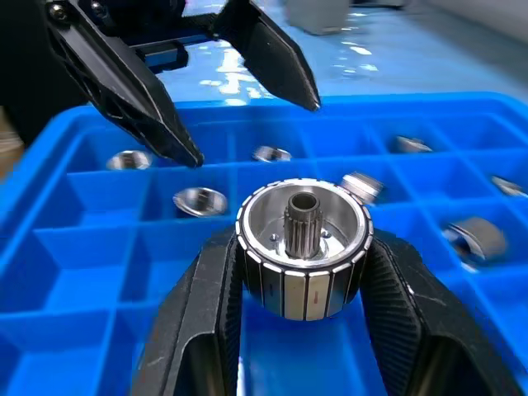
Edge to edge, how wide is the ribbed silver roller in inches? About 1.2 inches.
